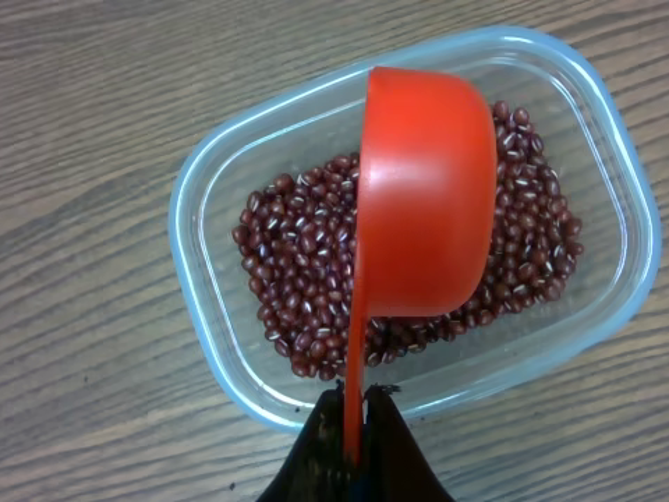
- camera-nearest of the spot at (49, 370) and the spot at (406, 233): The spot at (406, 233).
- distance camera to the spot at (489, 428): 8.4 inches.
- the spot at (346, 63) range from camera: 9.2 inches.
- depth to the spot at (576, 155): 8.5 inches.
